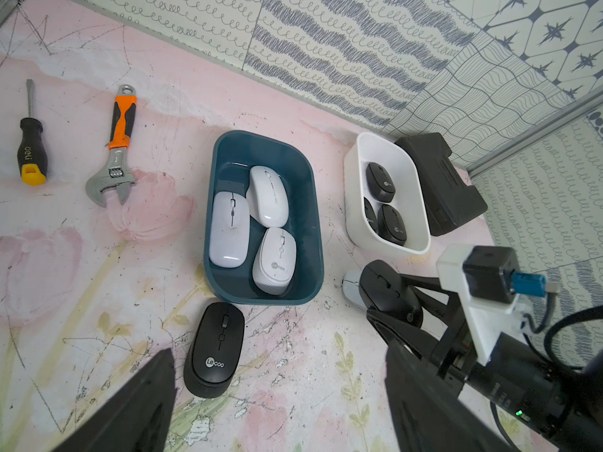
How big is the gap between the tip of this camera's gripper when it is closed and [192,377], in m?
0.234

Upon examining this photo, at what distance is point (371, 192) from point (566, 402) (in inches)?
16.16

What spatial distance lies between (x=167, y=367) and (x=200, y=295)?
259 millimetres

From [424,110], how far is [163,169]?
25.72 inches

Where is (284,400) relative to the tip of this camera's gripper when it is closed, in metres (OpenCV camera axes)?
(-0.016, 0.163, 0.236)

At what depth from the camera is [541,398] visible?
217 mm

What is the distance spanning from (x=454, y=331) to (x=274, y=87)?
564 millimetres

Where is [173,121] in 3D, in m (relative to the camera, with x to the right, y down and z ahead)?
(-0.216, -0.164, 0.407)

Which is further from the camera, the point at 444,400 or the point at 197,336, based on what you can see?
the point at 197,336

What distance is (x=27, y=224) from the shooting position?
10.39 inches

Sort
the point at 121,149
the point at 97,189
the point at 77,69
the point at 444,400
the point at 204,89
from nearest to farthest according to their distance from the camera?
the point at 444,400 < the point at 97,189 < the point at 121,149 < the point at 77,69 < the point at 204,89

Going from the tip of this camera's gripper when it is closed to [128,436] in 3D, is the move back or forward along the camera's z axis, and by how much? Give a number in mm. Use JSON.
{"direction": "back", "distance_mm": 28}

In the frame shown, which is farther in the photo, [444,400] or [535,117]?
[535,117]

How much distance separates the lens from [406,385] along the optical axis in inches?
3.56

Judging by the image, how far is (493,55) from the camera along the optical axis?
0.573 meters

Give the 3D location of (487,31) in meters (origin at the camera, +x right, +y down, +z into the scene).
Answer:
(0.369, -0.365, 0.530)

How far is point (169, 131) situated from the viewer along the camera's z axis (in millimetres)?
396

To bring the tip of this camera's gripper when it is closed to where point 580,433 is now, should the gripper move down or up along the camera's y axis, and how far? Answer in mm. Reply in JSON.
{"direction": "down", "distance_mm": 92}

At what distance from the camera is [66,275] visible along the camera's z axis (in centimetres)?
26.6

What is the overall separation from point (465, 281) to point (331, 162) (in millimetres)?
392

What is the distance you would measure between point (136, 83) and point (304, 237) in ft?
1.210

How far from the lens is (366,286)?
314 mm

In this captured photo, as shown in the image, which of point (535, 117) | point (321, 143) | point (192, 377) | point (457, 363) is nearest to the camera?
point (457, 363)

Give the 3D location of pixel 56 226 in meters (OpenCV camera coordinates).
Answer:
(-0.290, 0.000, 0.277)

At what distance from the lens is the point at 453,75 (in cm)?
60.8

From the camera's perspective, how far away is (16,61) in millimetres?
319
